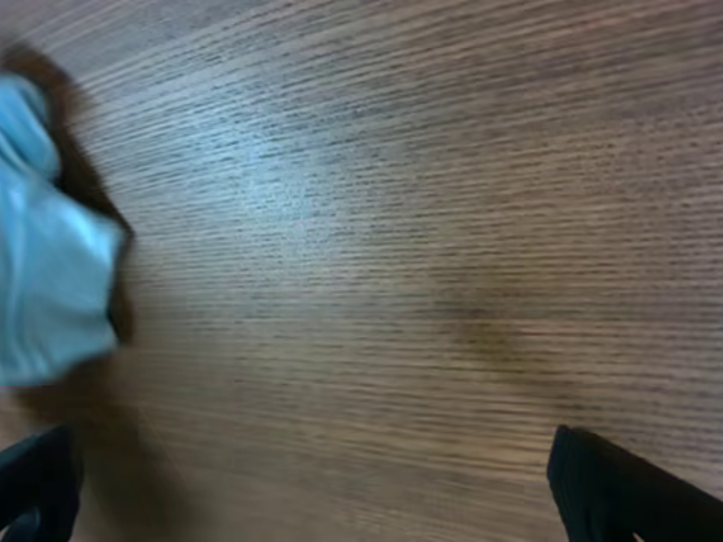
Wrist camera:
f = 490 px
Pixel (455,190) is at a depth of 5.4 inches.
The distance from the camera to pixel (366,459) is 6.8 inches.
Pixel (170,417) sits 8.2 inches from the camera.
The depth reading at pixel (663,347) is 5.0 inches.
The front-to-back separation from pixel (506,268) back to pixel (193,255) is 1.7 inches.
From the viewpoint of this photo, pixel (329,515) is 7.3 inches away.
